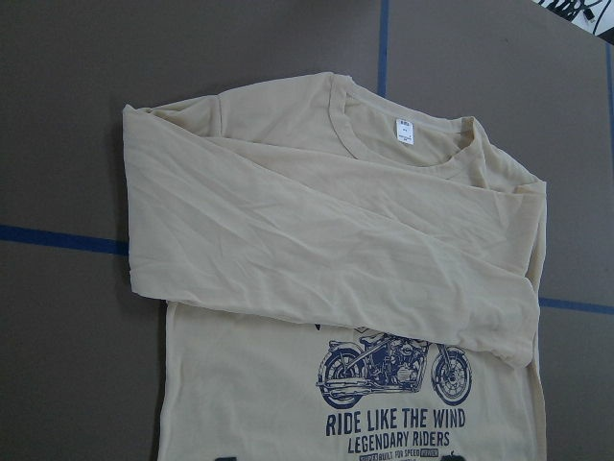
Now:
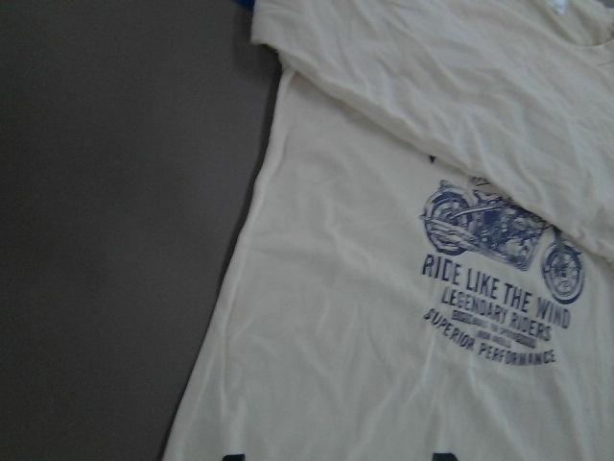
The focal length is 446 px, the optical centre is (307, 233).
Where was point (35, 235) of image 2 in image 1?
out of view
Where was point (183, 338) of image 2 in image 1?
out of view
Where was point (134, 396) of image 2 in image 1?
out of view
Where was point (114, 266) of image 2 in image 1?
out of view
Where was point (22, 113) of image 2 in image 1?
out of view
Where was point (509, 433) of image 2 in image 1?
out of view
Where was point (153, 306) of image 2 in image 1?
out of view
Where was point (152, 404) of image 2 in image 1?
out of view
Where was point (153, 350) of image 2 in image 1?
out of view
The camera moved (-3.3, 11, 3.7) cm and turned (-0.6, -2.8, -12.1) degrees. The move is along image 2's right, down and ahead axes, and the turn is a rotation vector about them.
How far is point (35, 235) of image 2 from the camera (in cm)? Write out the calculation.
In image 1: out of view, so can't triangulate
Depth ~ 25.5 cm
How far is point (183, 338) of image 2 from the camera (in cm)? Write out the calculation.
In image 1: out of view, so can't triangulate
Depth ~ 28.5 cm
